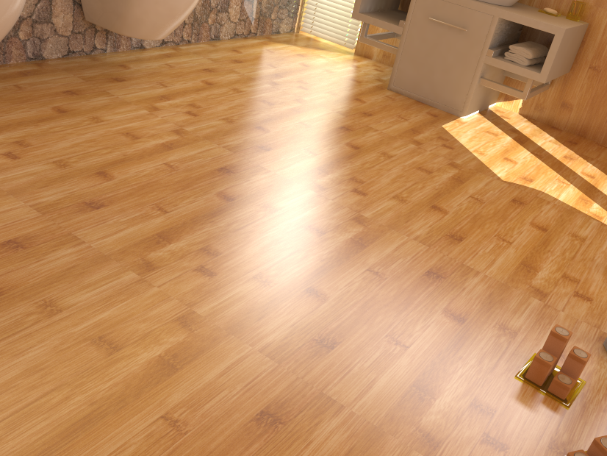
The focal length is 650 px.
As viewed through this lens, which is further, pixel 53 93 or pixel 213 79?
pixel 213 79

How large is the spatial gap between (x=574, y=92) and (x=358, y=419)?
9.42 feet

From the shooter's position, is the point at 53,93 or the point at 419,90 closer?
the point at 53,93

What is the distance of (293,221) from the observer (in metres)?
2.09

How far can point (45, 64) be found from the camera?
2.91 m

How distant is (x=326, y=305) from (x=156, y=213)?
0.61m

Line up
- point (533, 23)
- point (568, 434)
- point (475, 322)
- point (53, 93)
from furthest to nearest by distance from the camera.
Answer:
point (533, 23), point (53, 93), point (475, 322), point (568, 434)

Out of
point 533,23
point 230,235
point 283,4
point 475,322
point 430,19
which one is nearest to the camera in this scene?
point 475,322

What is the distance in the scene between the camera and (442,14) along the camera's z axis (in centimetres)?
339

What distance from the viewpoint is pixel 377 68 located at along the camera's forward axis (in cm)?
407

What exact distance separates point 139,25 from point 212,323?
177 cm

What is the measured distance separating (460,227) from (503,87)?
1362 millimetres

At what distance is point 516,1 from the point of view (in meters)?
3.38

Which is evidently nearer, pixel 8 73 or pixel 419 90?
pixel 8 73

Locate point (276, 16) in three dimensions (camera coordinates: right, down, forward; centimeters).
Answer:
(-17, -135, 420)

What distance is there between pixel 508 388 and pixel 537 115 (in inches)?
101

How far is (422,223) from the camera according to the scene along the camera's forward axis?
7.43 ft

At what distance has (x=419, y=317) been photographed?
1752 millimetres

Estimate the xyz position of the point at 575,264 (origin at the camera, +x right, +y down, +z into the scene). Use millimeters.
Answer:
(933, 125, 2223)

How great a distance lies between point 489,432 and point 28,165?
1565 millimetres

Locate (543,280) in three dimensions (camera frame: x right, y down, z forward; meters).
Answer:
(0.77, 0.17, 2.08)

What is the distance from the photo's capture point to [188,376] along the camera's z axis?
1.38 metres

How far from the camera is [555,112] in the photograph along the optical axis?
3.69 meters
